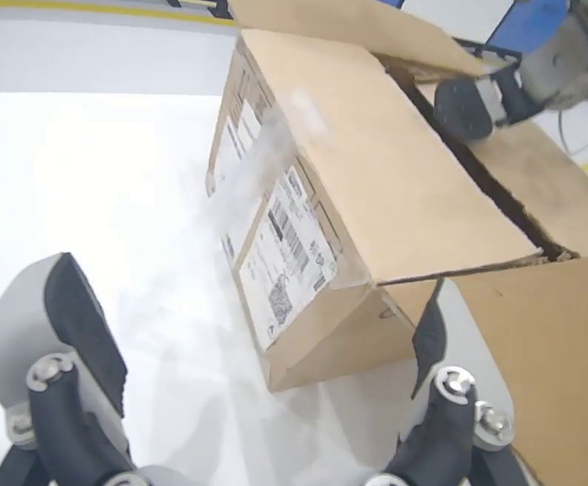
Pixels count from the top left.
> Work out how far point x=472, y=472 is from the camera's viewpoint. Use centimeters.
Approximately 8.2 centimetres
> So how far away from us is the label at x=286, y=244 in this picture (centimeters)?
Approximately 23.7 centimetres
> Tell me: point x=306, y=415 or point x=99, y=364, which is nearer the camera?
Point x=99, y=364
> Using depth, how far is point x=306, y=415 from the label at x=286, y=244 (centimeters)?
Approximately 13.9 centimetres
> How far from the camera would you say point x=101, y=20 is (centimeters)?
Approximately 183.3 centimetres
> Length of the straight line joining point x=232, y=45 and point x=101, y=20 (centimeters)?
Approximately 73.4 centimetres
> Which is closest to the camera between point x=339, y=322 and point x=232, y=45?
Point x=339, y=322
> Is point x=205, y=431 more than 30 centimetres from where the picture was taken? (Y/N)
N
